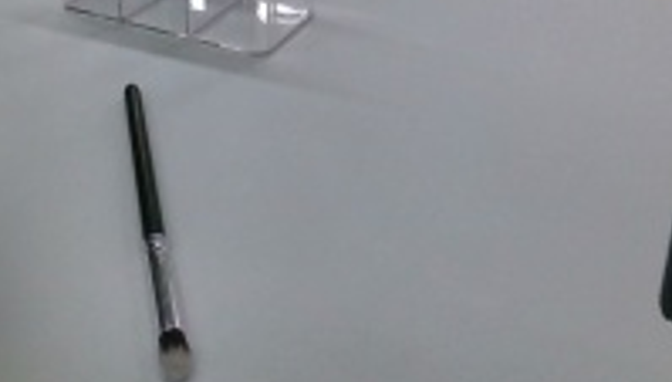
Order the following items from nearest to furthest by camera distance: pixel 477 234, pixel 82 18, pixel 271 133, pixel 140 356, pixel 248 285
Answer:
1. pixel 140 356
2. pixel 248 285
3. pixel 477 234
4. pixel 271 133
5. pixel 82 18

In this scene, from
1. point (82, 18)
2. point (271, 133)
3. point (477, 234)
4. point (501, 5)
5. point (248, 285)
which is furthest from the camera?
point (501, 5)

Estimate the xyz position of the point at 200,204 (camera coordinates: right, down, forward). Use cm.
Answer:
(-4.7, 0.5, 25.3)

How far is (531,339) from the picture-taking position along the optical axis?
215 mm

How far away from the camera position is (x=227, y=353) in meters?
0.204

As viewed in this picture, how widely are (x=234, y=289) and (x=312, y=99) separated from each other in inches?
4.47

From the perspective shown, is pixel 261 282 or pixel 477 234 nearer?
pixel 261 282

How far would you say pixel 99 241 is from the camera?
23.6cm

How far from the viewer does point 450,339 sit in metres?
0.213

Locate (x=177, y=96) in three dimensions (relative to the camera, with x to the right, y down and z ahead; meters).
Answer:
(-0.069, -0.041, 0.308)

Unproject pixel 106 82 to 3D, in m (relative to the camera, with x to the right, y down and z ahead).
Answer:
(-0.103, -0.048, 0.316)

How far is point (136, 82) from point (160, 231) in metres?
0.108

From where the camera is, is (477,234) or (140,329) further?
(477,234)

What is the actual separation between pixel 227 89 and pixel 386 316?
0.458 feet

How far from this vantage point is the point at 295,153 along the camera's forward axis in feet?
0.918

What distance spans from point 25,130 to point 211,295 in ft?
0.397

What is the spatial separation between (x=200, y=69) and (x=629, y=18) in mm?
221

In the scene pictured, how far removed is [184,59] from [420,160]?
127mm

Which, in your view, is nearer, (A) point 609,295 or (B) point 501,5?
(A) point 609,295

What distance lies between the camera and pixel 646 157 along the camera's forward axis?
0.946 ft

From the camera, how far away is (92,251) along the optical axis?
23.2cm

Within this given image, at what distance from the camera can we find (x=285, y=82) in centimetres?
32.2

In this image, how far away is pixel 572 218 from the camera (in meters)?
0.258
